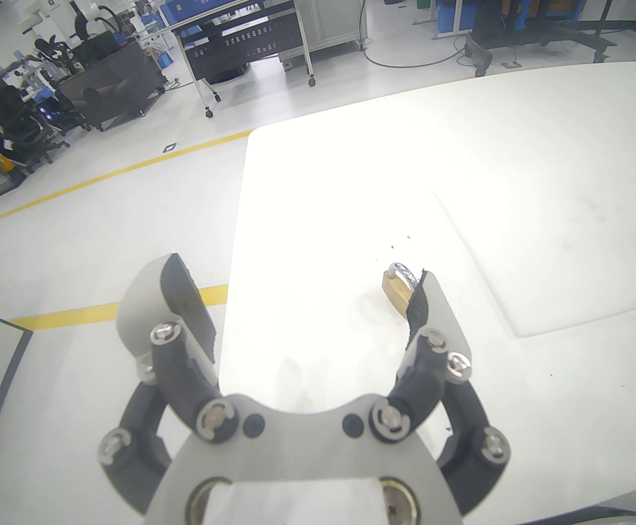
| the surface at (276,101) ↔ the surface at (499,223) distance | 8.0 ft. |
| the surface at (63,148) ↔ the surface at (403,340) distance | 15.6 ft. |
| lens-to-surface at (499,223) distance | 0.9 ft. |
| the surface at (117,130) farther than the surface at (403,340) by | 8.3 ft. |
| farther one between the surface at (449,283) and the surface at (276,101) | The surface at (276,101). |
